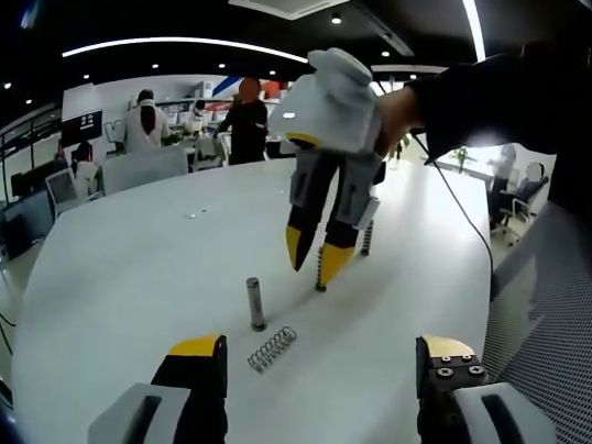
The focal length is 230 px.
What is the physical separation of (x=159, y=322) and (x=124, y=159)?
1006 millimetres

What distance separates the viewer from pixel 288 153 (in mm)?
1590

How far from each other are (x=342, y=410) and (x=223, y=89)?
4320 millimetres

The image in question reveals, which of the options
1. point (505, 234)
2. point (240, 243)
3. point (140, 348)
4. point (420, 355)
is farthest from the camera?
point (505, 234)

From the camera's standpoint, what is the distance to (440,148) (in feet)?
0.68

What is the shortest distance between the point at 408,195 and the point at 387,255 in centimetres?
49.3

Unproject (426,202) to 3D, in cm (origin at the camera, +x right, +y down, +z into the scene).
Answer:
(43.3, -7.0, 68.7)

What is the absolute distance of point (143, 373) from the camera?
0.14m

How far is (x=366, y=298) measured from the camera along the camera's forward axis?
26.4 centimetres

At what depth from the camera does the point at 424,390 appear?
2.43 inches

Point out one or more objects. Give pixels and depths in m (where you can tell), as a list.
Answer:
- loose spring (271, 347): 0.195 m
- mesh chair (589, 331)
- spring-covered pin (320, 287)
- bare metal pin (256, 302): 0.199 m

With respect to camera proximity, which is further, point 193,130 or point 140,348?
point 193,130

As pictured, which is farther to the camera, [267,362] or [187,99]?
[187,99]

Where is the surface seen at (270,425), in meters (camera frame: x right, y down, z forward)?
(-0.022, 0.148, 0.120)

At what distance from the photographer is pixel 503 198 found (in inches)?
82.84

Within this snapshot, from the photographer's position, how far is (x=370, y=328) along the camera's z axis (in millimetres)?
217

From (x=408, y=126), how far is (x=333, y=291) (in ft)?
0.69

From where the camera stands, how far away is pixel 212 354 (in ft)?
0.27
